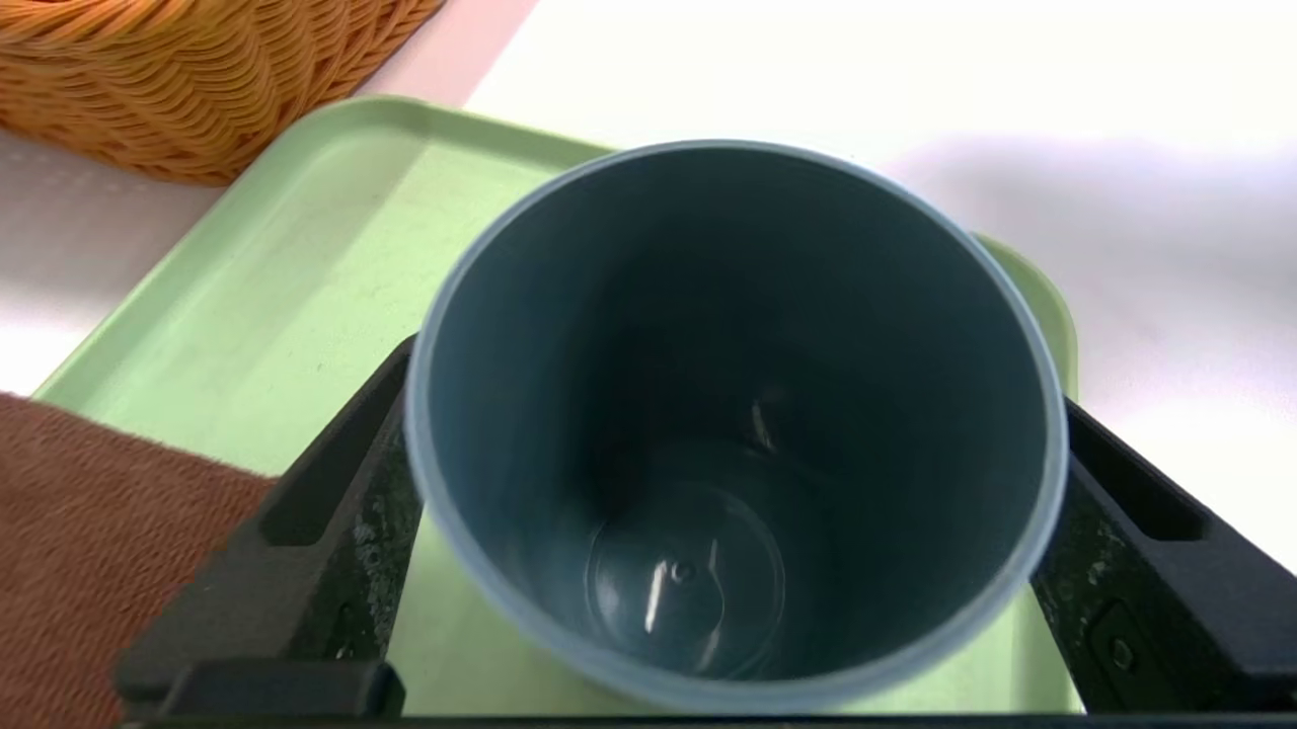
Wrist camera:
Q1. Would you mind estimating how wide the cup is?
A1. Roughly 2.7 in.

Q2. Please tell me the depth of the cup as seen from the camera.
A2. About 5.6 in from the camera.

